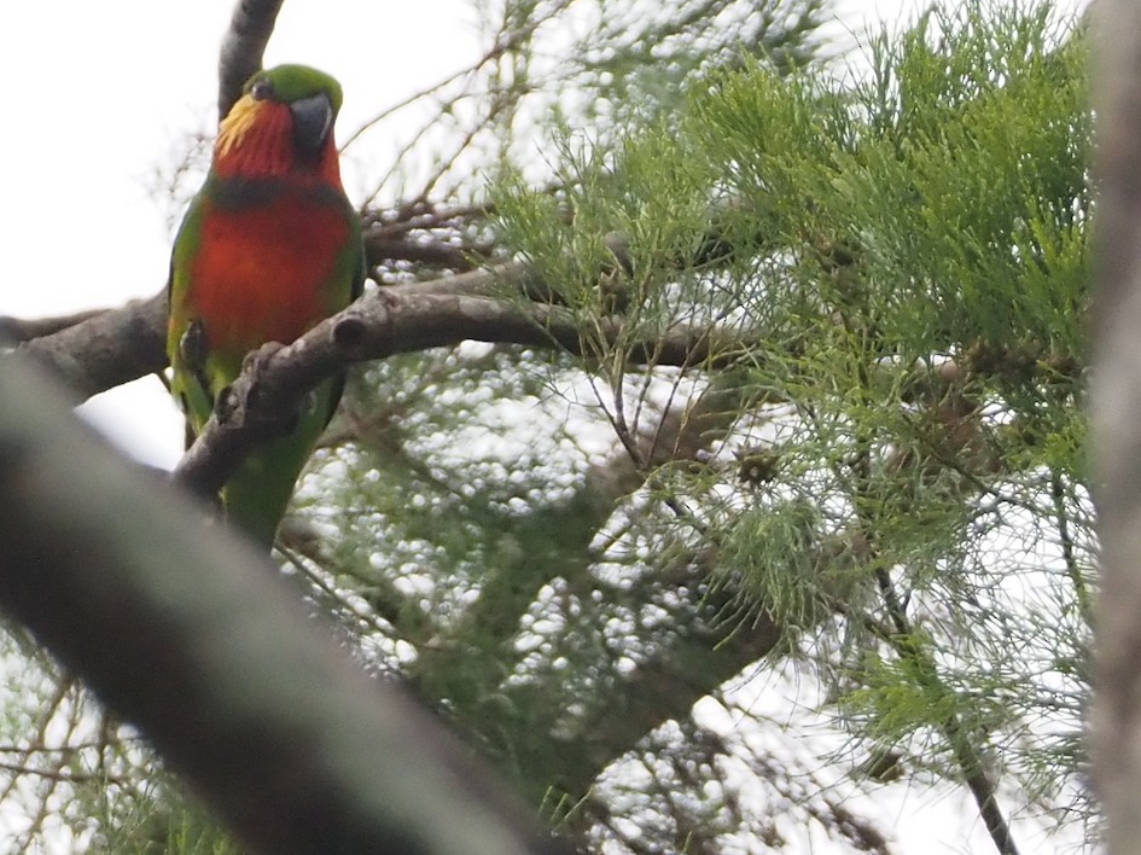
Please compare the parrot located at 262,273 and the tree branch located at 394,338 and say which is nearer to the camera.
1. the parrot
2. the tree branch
2
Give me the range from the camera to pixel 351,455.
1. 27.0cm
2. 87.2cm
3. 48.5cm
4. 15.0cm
2
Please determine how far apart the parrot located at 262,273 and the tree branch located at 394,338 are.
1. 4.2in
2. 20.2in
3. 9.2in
3
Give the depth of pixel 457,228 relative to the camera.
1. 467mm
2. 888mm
2
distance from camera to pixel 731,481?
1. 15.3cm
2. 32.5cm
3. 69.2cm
3
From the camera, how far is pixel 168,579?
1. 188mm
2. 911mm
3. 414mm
3
